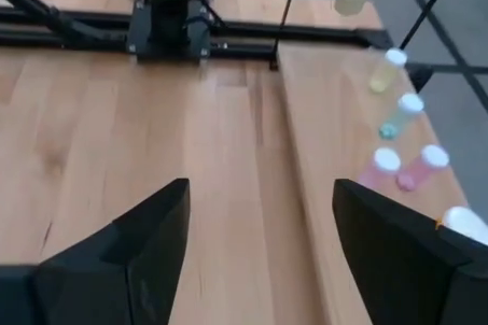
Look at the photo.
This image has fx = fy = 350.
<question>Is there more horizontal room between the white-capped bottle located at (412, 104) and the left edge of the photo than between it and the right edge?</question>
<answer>yes</answer>
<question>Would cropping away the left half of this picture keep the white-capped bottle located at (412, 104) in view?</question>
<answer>yes</answer>
